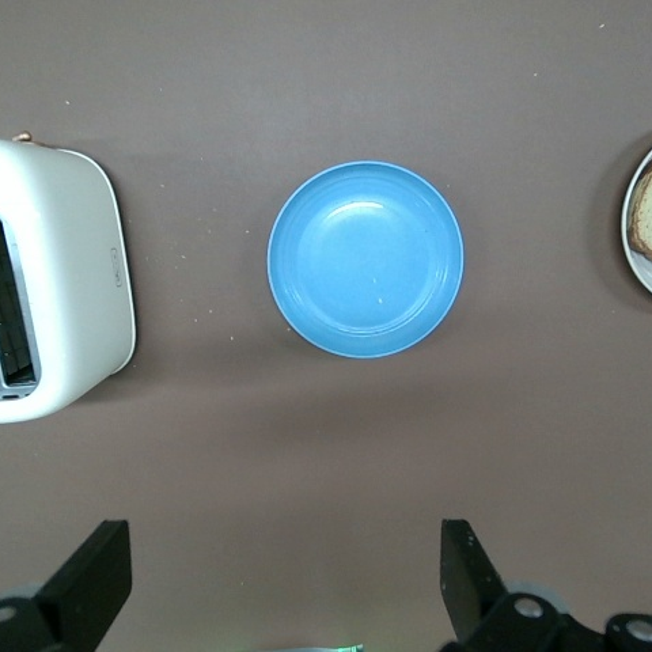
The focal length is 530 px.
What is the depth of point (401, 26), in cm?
50.5
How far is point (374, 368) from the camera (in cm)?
58.1
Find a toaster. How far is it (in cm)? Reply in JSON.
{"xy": [25, 211], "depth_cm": 38.5}
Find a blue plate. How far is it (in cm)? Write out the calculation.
Pixel: (366, 245)
Opposite edges: (365, 162), (365, 357)
Apparent span = 357 - 162 = 195 px
True span ≈ 19.8 cm
Distance from the camera = focal length · true span / apparent span = 530 · 19.8 / 195 = 53.8 cm
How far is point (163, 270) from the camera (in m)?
0.554
